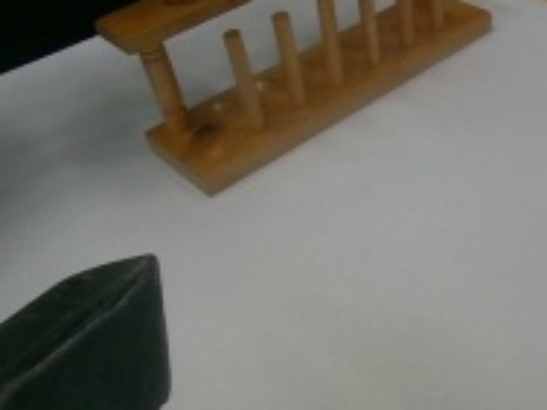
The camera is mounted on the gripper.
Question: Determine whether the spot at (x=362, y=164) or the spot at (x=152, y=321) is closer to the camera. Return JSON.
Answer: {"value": "spot at (x=152, y=321)"}

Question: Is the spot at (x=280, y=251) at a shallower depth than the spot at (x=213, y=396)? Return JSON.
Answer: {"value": false}

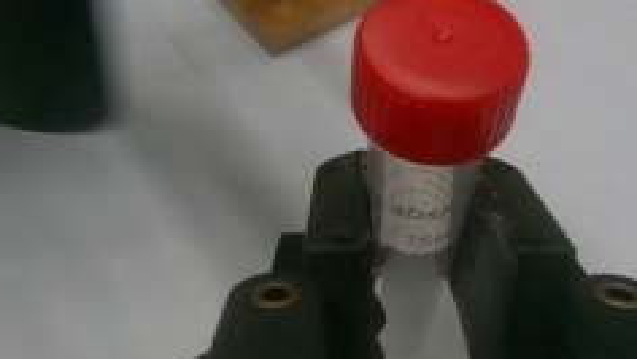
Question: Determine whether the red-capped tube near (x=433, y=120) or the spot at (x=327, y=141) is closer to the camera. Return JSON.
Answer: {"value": "red-capped tube near (x=433, y=120)"}

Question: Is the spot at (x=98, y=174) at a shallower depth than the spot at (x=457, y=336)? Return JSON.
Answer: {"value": false}

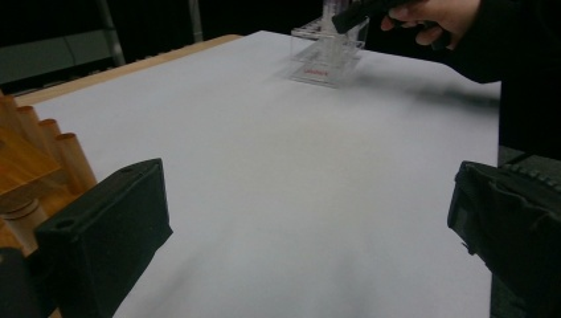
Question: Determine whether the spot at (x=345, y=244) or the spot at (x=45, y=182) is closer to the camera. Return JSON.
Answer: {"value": "spot at (x=45, y=182)"}

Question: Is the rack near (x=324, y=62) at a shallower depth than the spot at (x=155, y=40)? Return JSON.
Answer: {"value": true}

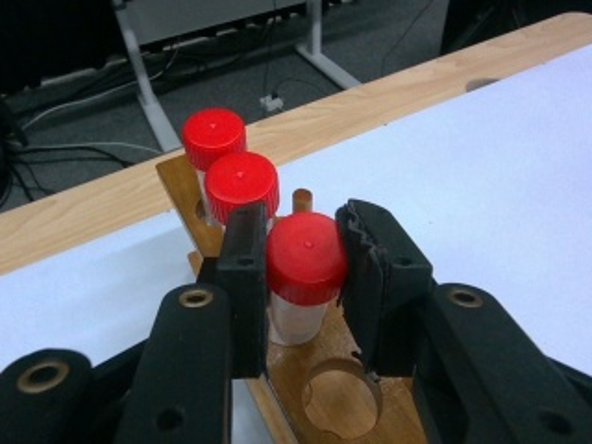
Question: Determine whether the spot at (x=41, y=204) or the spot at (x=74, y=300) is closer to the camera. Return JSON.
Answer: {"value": "spot at (x=74, y=300)"}

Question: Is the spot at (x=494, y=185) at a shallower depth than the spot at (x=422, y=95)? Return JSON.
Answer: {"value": true}

